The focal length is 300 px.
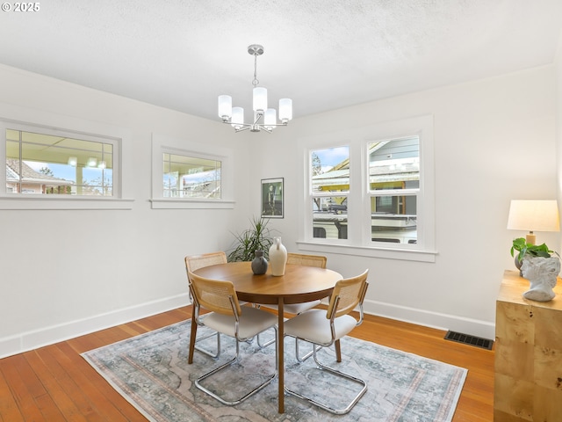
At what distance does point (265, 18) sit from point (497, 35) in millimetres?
1720

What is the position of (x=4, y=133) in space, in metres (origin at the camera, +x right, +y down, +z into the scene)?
(-2.50, -0.70, 2.74)

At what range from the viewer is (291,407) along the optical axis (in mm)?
2000

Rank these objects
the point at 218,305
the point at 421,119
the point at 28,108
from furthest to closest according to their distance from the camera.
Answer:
the point at 421,119 → the point at 28,108 → the point at 218,305

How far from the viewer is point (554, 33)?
2219 millimetres

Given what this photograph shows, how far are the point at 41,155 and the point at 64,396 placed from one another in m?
2.22

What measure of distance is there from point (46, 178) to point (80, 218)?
486mm

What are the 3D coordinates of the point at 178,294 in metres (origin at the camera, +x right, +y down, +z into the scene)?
(-1.37, 1.12, 4.05)

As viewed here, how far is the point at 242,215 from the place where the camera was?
16.0 feet

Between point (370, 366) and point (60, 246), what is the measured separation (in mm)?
3136

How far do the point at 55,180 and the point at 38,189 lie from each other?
0.17m

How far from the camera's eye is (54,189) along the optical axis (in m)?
3.08

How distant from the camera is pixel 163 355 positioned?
2.70m

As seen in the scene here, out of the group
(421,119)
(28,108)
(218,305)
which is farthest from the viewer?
(421,119)

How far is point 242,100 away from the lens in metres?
3.57

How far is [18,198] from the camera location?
9.12ft

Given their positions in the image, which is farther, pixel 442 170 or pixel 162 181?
pixel 162 181

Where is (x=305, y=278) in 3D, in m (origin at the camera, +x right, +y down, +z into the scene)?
(0.19, 0.54, 2.44)

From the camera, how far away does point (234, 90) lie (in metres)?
3.26

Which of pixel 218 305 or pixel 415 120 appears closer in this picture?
pixel 218 305

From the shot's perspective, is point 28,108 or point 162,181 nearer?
point 28,108

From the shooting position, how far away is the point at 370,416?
6.29 feet

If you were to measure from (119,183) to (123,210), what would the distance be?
1.04 ft
